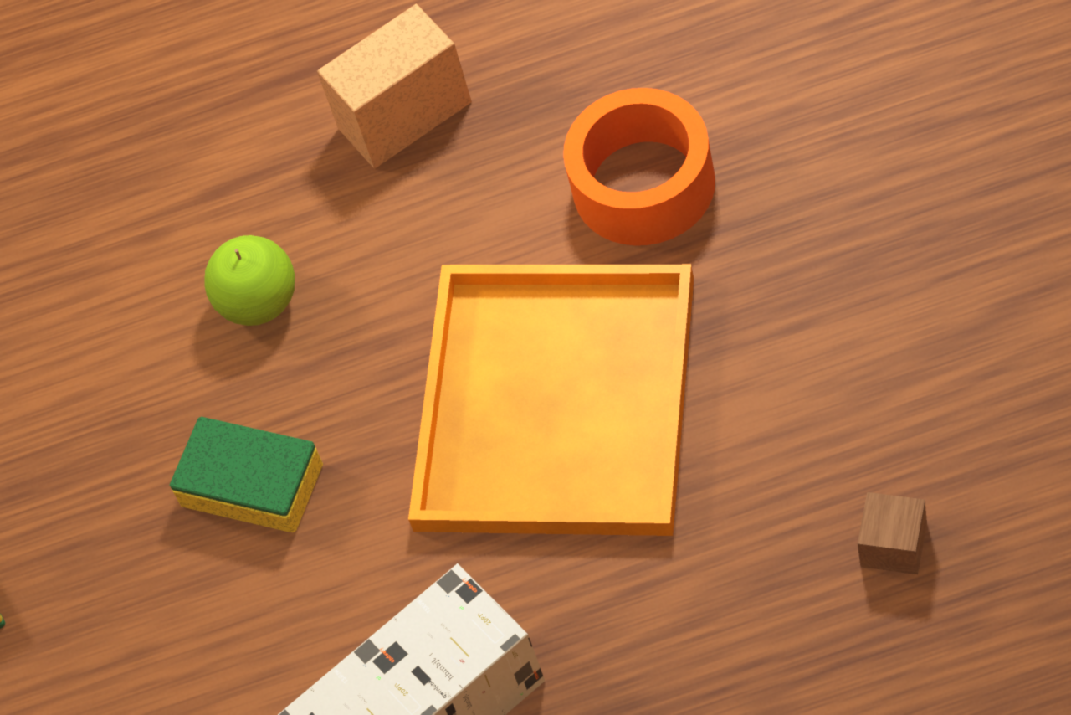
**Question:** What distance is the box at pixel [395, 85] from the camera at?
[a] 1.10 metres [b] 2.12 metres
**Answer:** b

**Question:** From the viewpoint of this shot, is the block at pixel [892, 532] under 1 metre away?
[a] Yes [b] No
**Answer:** b

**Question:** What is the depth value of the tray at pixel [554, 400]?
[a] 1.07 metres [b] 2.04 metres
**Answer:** b

